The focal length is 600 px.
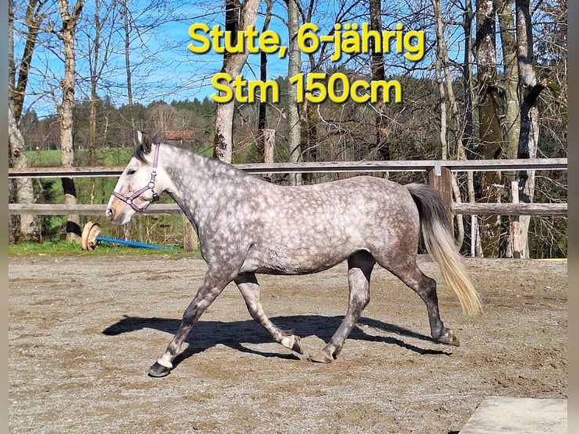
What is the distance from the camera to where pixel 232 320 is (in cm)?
573

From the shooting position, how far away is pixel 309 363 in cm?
426

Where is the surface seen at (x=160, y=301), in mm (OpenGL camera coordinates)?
(-1423, -931, -6638)

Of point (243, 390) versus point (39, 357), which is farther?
point (39, 357)

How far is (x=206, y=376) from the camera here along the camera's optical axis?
3.96 m

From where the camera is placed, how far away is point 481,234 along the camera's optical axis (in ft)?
50.3

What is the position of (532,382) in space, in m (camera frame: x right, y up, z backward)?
(1.50, -1.02, -3.70)

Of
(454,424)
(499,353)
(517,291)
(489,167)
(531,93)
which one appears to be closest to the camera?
(454,424)

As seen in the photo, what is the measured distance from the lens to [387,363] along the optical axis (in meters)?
4.19

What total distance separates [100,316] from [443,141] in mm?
10367

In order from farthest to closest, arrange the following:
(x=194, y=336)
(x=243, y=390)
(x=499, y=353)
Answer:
1. (x=194, y=336)
2. (x=499, y=353)
3. (x=243, y=390)

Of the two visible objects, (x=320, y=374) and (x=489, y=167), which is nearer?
(x=320, y=374)

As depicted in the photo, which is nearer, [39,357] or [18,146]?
[39,357]

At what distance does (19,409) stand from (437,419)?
2.30 metres

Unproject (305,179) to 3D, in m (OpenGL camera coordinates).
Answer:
(0.38, 0.88, -14.08)

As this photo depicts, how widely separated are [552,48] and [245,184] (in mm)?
12095

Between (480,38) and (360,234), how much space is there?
1209cm

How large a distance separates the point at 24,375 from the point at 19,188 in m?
12.1

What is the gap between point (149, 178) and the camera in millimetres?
4199

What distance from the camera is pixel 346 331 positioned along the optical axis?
4362mm

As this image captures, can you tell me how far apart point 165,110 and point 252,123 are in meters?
2.81

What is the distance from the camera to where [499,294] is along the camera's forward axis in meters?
6.64

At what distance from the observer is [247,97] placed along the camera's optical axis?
1501cm
